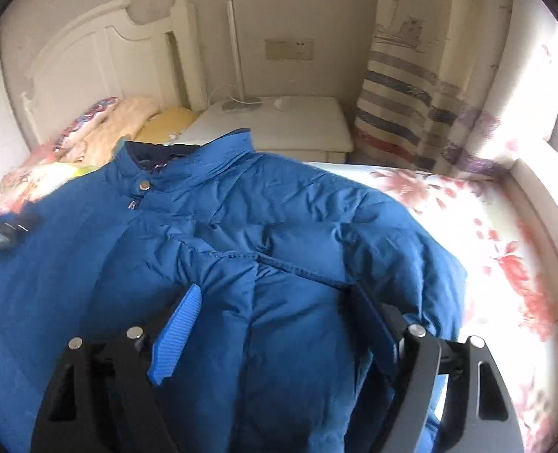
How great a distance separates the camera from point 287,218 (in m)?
0.17

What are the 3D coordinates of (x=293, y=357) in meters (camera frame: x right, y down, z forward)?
(0.007, 0.059, 0.093)

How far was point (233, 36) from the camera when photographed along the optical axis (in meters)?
0.63

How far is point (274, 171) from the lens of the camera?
208mm

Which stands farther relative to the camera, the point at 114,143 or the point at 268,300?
the point at 114,143

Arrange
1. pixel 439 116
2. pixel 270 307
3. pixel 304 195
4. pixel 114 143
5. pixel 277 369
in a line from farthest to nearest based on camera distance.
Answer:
pixel 114 143 > pixel 439 116 > pixel 304 195 > pixel 270 307 > pixel 277 369

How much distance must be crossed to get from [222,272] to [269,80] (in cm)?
89.6

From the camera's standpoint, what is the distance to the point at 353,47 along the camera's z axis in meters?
0.65

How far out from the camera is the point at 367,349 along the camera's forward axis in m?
0.09

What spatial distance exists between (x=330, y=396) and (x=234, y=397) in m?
0.04

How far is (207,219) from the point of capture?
174mm

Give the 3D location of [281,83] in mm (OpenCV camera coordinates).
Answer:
(10, -563, 796)

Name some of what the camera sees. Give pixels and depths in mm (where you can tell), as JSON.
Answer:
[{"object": "blue jacket", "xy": [285, 242], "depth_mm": 135}, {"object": "window ledge", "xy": [541, 204]}]

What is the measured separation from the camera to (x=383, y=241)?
128 mm

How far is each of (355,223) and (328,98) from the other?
0.83m

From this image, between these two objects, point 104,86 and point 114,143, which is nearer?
point 114,143

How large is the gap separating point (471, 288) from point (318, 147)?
514mm

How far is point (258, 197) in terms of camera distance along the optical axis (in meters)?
0.19
